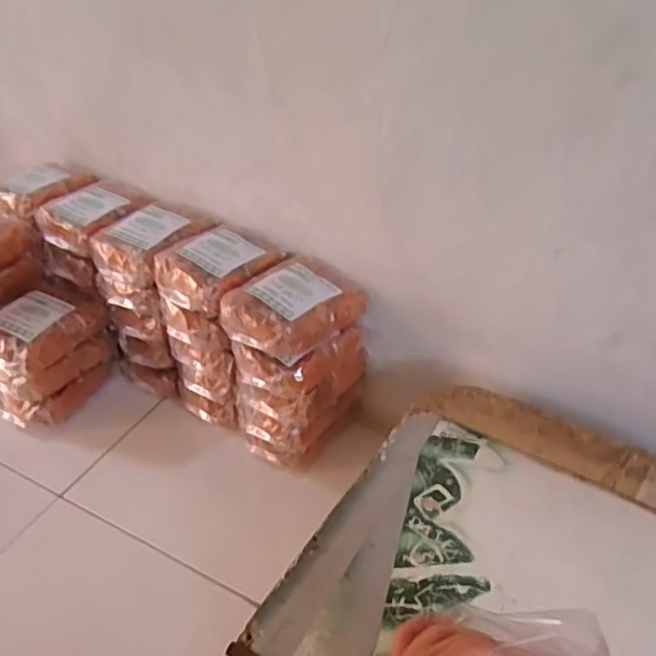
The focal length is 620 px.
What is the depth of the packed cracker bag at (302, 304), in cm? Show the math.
Endpoints: (231, 341), (339, 272)
Physical span ≈ 17.9 cm
Span in the image = √((339 − 231)² + (341 − 272)²) = 128 px
Distance = focal length × physical span / span in the image = 620 × 17.9 / 128 = 86.7 cm
